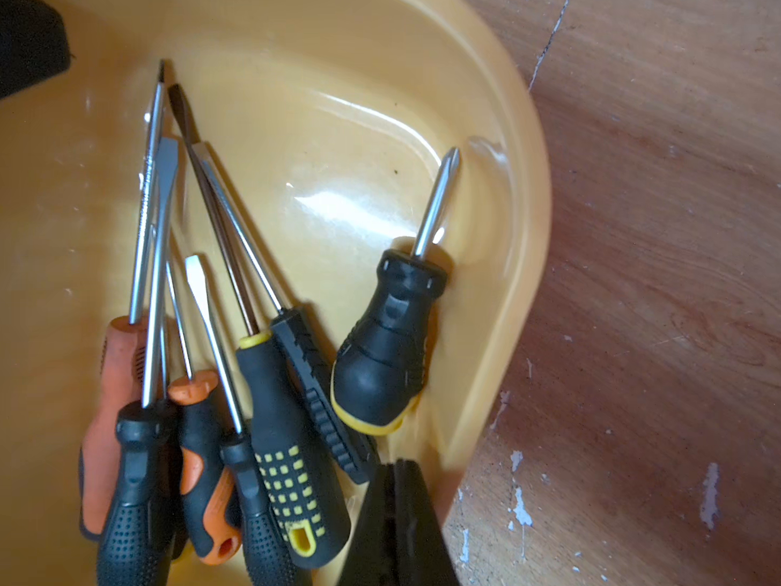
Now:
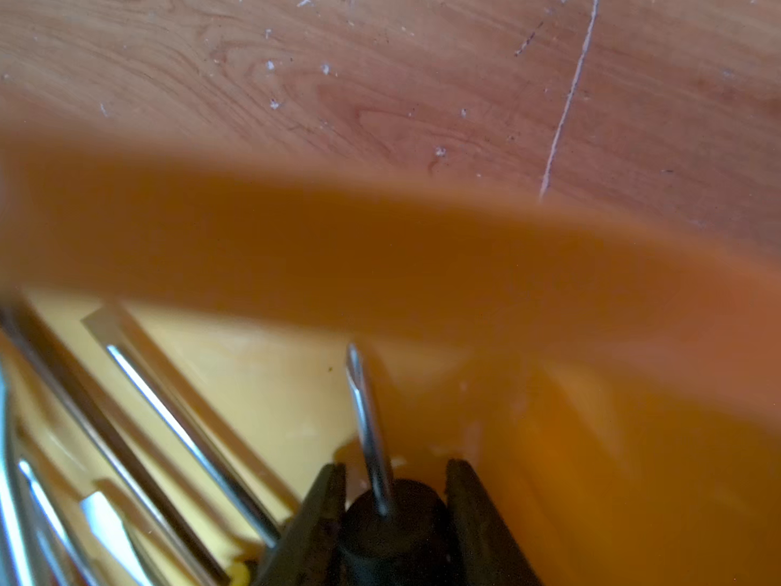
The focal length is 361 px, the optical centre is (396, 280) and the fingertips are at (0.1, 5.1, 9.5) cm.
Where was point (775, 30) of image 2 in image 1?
[645, 98]
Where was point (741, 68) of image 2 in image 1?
[623, 117]
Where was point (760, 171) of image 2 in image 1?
[632, 178]
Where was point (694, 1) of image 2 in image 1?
[596, 76]
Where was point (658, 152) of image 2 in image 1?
[568, 160]
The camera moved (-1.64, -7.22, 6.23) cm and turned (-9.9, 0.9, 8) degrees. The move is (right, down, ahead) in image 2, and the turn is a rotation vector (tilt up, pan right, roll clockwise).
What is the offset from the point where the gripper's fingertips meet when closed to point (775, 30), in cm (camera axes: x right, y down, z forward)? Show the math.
In image 1: (645, 98)
Lens distortion: small
With the camera's turn undone = (645, 98) rotated by (9.9, -0.9, -8) degrees = (631, -24)
Disparity in x = 631 - 775 = -144 px
Pixels from centre = 631 - 396 = 235 px
Depth = (focal length * move right - pixels from centre * move ahead) / disparity = (361 * (-1.64) - 235 * 6.23) / (-144) = (-592.04 - 1464.05) / (-144) = -2056.09 / (-144) = 14.3 cm
Right of the camera: about 15.1 cm
Down from the camera: about -9.2 cm
From the fingertips = (right, down, depth) - fingertips = (15.1, -9.2, 14.3) - (0.1, 5.1, 9.5) = (15.0, -14.3, 4.8) cm
Between the fingers? no
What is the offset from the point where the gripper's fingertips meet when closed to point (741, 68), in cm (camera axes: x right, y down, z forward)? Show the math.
In image 1: (623, 117)
Lens distortion: small
With the camera's turn undone = (623, 117) rotated by (9.9, -0.9, -8) degrees = (608, 3)
Disparity in x = 608 - 741 = -133 px
Pixels from centre = 608 - 396 = 212 px
Depth = (focal length * move right - pixels from centre * move ahead) / disparity = (361 * (-1.64) - 212 * 6.23) / (-133) = (-592.04 - 1320.76) / (-133) = -1912.8 / (-133) = 14.4 cm
Right of the camera: about 13.8 cm
Down from the camera: about -7.9 cm
From the fingertips = (right, down, depth) - fingertips = (13.8, -7.9, 14.4) - (0.1, 5.1, 9.5) = (13.7, -13.0, 4.9) cm
Between the fingers? no
